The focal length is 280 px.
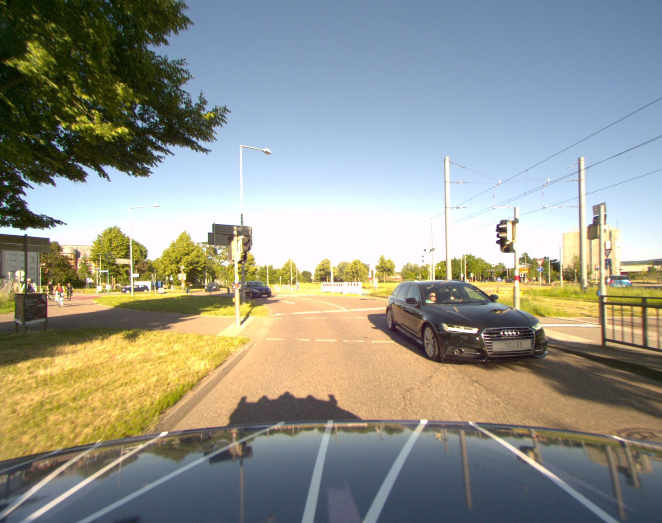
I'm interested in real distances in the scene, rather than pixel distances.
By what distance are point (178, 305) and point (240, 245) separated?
11.9m

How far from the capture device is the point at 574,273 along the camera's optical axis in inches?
2731

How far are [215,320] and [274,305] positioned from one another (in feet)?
19.4

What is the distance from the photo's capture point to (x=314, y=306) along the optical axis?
16245mm

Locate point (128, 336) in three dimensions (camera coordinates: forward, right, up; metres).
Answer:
(8.21, -6.12, -2.28)

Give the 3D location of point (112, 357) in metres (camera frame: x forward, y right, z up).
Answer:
(5.91, -4.79, -2.12)

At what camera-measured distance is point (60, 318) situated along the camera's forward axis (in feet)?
42.1

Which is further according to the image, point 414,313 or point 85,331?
point 85,331

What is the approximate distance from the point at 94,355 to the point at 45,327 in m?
4.22

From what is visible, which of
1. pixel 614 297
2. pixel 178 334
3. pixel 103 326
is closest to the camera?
pixel 178 334

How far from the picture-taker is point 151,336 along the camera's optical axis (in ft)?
27.6

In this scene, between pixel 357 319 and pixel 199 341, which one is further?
pixel 357 319

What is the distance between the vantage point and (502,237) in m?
7.98

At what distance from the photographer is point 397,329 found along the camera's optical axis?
738 cm

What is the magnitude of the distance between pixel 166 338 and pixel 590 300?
67.7ft

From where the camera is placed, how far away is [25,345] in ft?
23.8

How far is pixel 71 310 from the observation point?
16624 millimetres

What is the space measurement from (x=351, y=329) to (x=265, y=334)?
109 inches

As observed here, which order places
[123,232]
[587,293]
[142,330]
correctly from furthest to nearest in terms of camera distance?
[123,232], [587,293], [142,330]

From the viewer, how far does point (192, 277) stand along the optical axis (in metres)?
70.2

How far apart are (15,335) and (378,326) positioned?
11891mm

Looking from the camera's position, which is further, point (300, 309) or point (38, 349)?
point (300, 309)

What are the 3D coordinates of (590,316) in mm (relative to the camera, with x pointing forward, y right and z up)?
(10040, 9557, -2052)
